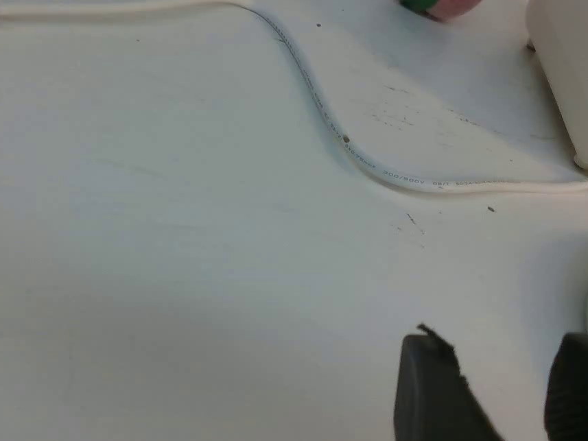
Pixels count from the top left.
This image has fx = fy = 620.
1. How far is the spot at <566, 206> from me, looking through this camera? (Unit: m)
I'd say 0.39 meters.
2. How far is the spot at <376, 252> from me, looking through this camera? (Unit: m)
I'd say 0.29 meters.
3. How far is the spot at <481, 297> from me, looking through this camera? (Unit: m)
I'd say 0.30 meters.
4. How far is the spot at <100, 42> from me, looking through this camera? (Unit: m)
I'd say 0.31 meters.
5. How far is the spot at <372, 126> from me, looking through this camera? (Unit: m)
I'd say 0.36 meters.
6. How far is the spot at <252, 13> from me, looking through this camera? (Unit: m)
I'd say 0.39 meters.
